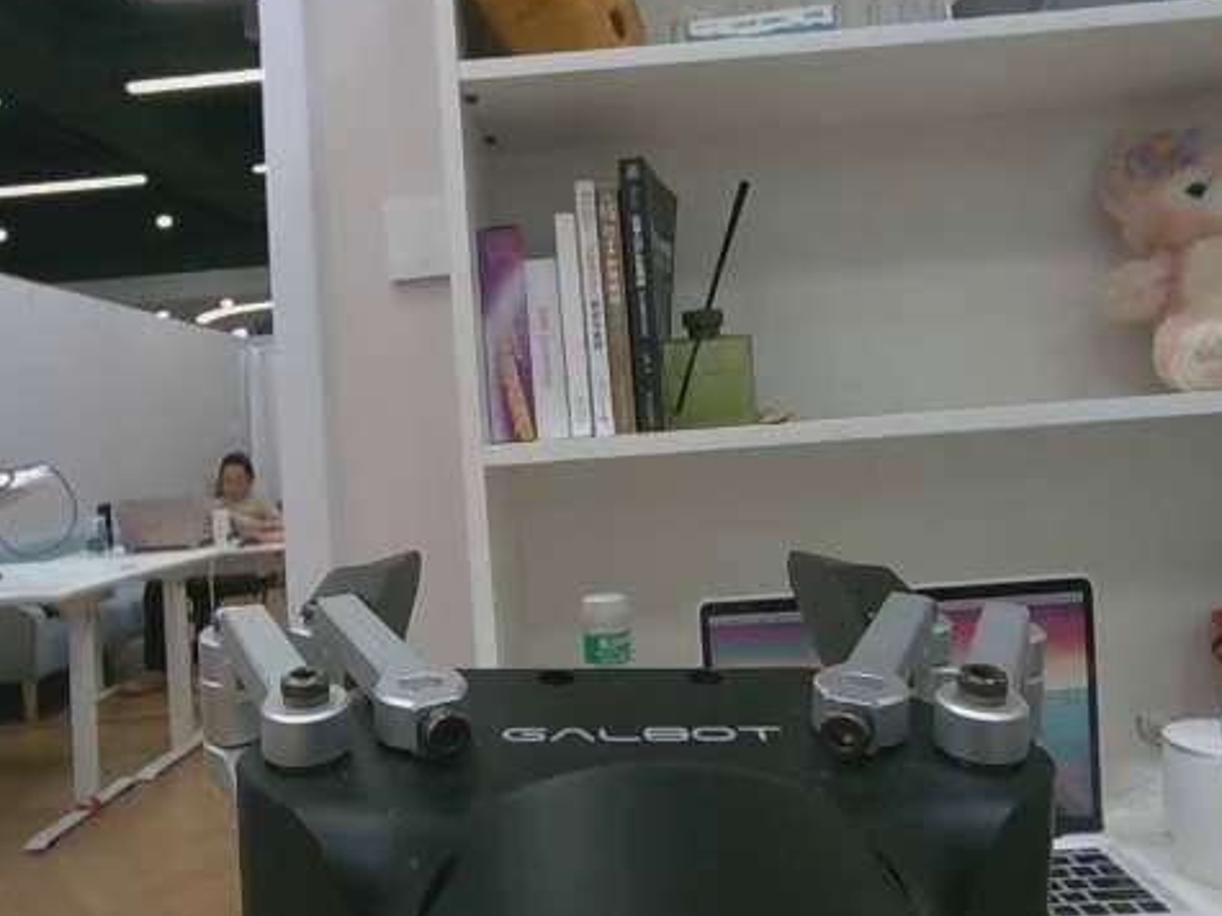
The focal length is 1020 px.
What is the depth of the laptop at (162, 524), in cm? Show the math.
True size: about 42.3 cm
Edges: (114, 527), (207, 522)
Size in pixels = sqrt((207 - 114)^2 + (527 - 522)^2) = 93 px
Depth = focal length * true size / size in pixels = 1020 * 42.3 / 93 = 463.9 cm
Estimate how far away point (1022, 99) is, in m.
1.06
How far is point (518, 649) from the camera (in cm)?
101.4
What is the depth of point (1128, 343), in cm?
108.3
